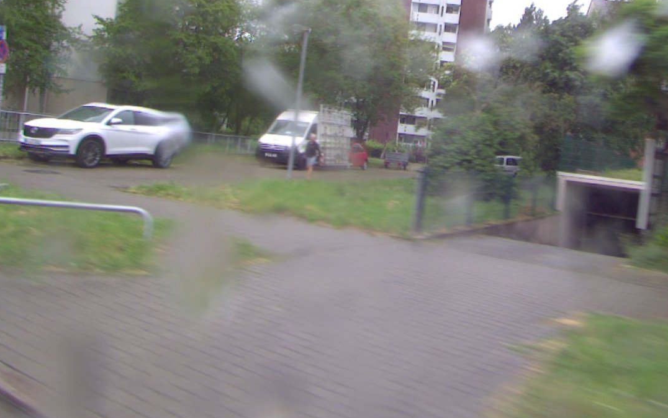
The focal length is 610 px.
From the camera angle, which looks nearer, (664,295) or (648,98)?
(664,295)

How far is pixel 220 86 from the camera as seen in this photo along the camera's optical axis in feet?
131

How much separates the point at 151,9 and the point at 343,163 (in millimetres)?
15867

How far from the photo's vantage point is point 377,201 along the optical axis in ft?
48.4

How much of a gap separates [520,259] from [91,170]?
41.2 feet

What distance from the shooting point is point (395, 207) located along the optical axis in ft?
46.2

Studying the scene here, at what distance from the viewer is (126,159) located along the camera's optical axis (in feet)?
61.0

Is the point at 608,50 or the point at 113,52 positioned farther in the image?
the point at 113,52

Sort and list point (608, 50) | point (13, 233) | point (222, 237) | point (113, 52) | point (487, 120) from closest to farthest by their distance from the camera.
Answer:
point (13, 233), point (222, 237), point (608, 50), point (487, 120), point (113, 52)

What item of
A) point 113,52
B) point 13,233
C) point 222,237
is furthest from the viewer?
point 113,52

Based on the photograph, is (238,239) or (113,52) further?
(113,52)

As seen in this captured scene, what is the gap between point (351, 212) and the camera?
1113 cm

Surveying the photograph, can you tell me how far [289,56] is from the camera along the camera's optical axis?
115 ft

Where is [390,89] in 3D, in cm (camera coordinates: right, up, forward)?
(319, 650, 3405)

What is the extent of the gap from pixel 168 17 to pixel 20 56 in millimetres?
12740

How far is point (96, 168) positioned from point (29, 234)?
11470 mm

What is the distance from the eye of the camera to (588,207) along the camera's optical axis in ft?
70.7

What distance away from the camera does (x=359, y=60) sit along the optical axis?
31.6 m

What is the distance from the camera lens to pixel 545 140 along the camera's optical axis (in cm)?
3837

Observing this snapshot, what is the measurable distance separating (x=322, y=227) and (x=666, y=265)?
5.46 m

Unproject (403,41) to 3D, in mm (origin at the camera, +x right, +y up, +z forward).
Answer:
(4343, 9977, 37286)

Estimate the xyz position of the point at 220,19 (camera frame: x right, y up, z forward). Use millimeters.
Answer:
(-7018, 11447, 38917)

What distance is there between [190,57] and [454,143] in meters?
23.0
